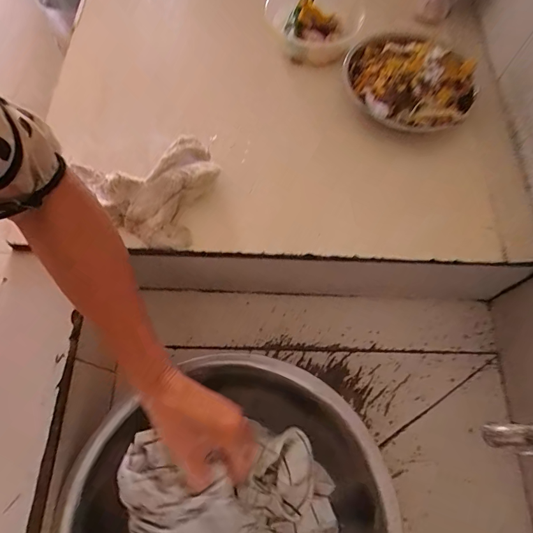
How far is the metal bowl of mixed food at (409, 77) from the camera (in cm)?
54.5
